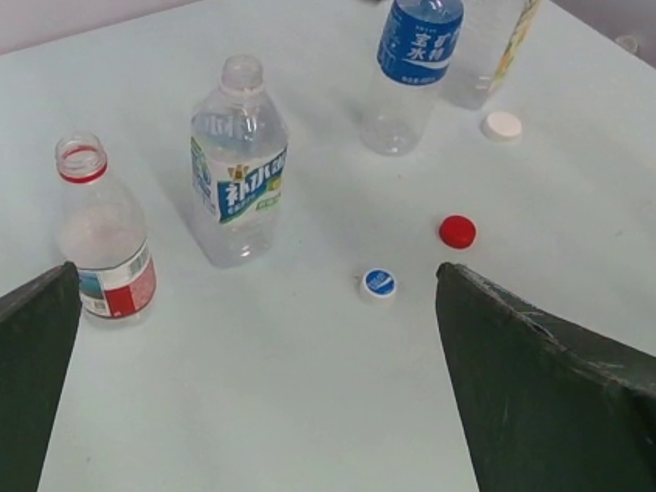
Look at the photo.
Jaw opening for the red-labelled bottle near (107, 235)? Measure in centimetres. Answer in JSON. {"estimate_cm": 6.0}
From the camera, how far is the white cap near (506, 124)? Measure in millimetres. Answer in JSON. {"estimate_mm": 656}
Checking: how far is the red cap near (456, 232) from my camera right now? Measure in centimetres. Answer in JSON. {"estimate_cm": 55.8}
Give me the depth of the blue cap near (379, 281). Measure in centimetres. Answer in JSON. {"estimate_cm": 51.1}
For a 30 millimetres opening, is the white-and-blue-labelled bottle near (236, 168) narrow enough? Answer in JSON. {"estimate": false}
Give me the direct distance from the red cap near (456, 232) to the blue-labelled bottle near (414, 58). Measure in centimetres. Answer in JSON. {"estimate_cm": 16.2}
